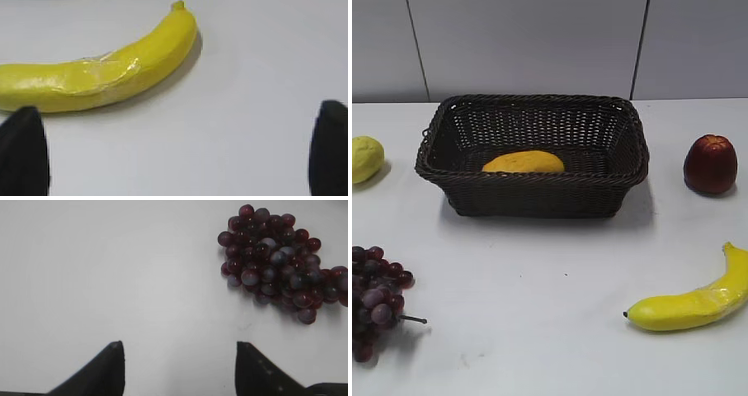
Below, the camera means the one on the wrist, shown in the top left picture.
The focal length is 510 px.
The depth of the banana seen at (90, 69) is 36.5 centimeters.
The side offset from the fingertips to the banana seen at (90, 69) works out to 6.0 centimeters left.
